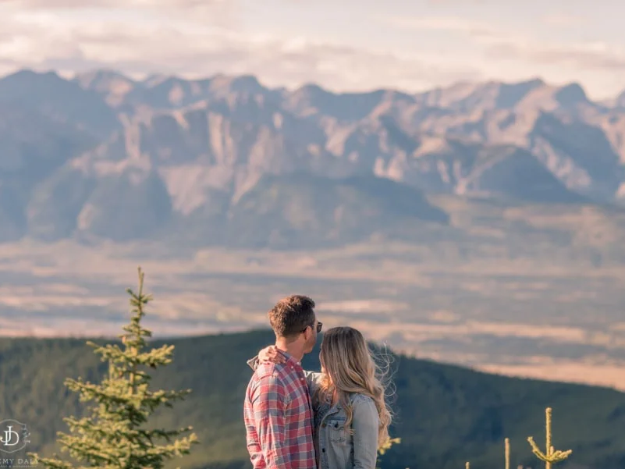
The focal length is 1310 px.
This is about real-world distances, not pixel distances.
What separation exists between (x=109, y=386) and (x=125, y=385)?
213mm

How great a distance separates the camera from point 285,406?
48.3ft

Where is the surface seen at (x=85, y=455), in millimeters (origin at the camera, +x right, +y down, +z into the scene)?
(-2929, 2849, 16875)

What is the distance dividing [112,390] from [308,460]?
10.5 ft

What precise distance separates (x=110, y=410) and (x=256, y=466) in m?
2.77

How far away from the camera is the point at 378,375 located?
15110 millimetres

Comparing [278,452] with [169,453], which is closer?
[278,452]

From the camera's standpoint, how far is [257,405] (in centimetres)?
1477

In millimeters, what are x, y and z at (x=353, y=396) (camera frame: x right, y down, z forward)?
(452, 1807, 14527)

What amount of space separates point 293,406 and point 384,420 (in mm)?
1056

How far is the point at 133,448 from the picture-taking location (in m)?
16.7

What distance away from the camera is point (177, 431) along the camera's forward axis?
17801mm

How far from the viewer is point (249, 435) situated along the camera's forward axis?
1508cm

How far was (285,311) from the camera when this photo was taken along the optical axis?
48.1 feet

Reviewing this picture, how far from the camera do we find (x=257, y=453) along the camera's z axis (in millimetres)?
14929

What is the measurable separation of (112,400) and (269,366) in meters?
2.94

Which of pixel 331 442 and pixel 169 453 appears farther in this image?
pixel 169 453

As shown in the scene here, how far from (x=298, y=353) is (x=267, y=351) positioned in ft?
1.23

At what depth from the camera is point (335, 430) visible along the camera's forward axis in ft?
48.2

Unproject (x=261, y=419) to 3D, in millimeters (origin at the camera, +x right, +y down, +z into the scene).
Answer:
(-579, 2080, 14686)
